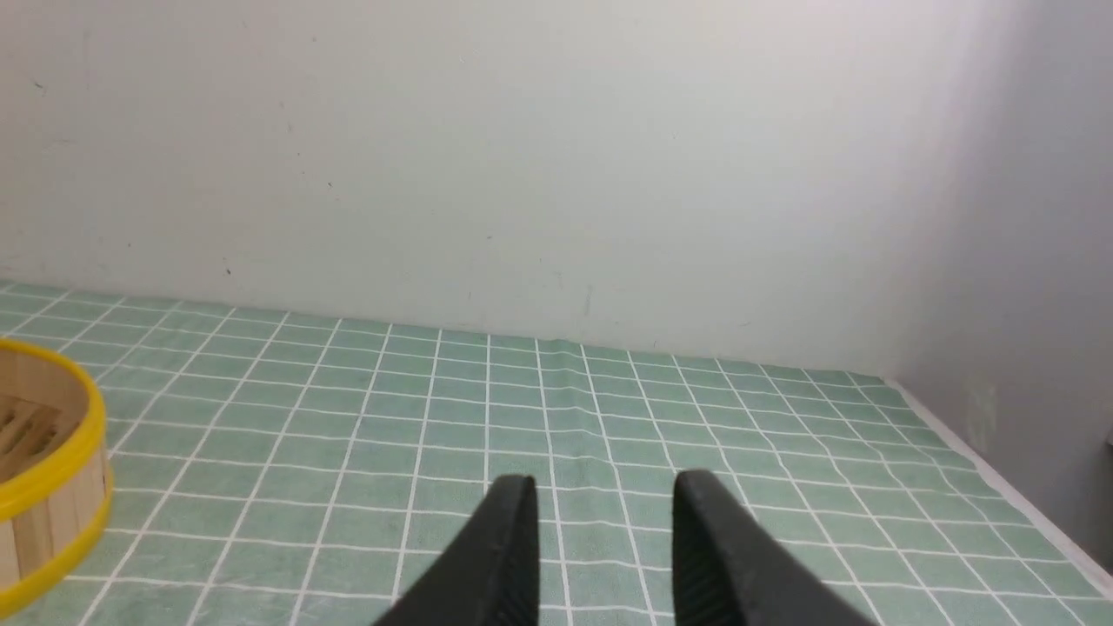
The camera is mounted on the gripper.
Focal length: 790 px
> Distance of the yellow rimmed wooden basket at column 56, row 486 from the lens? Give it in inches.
The camera is 15.4 inches from the yellow rimmed wooden basket at column 56, row 486.
